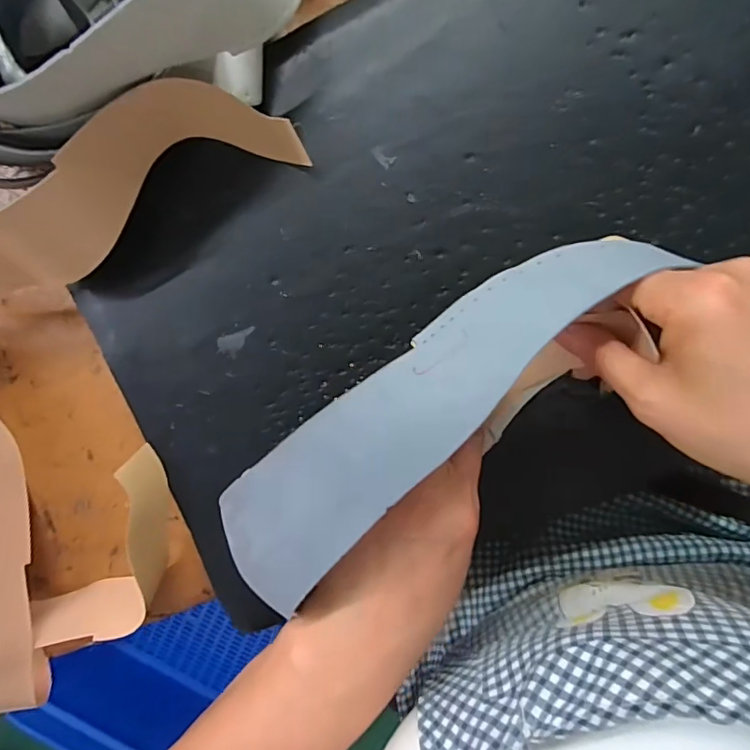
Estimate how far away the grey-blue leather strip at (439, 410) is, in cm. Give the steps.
Opposite edges: (238, 572), (629, 239)
True size ≈ 23.2 cm
Size in pixels = √((629 - 238)² + (572 - 239)²) = 514 px
Focal length ≈ 500 px
Depth = focal length × true size / size in pixels = 500 × 23.2 / 514 = 22.6 cm
